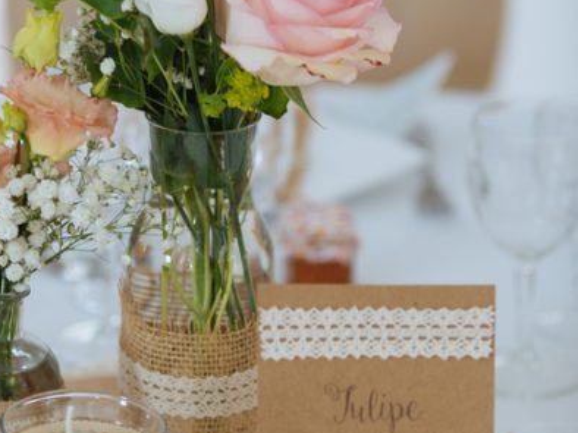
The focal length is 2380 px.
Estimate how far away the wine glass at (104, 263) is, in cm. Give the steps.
Edges: (125, 109), (78, 370)
True size ≈ 16.4 cm
Apparent size = √((125 - 78)² + (370 - 109)²) = 265 px
Distance = focal length × true size / apparent size = 2380 × 16.4 / 265 = 147.3 cm
